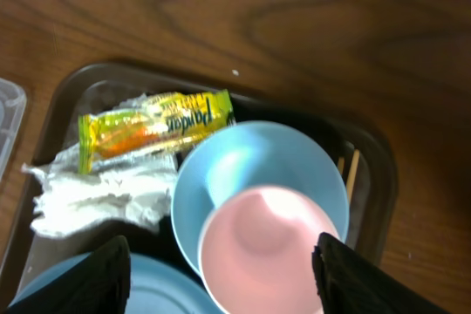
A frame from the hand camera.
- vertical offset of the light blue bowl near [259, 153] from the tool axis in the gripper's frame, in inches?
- It's 0.8 inches down.
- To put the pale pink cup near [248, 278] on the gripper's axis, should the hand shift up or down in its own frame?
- You'd move down.
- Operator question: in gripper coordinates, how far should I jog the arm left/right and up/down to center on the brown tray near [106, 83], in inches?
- It's 4.1 inches left and 0.9 inches up.
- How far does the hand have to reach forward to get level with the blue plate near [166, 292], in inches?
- Approximately 3.8 inches.
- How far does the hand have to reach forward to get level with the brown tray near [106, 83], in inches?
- Approximately 7.7 inches.
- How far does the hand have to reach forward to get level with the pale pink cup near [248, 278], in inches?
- Approximately 2.0 inches.
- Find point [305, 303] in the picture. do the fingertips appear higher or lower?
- In the picture, the fingertips appear higher than point [305, 303].
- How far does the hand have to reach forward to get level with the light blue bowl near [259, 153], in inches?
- Approximately 5.4 inches.
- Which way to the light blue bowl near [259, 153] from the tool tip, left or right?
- My answer: right.
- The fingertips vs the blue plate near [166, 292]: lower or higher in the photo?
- In the photo, the fingertips appear higher than the blue plate near [166, 292].
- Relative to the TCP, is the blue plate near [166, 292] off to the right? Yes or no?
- No.
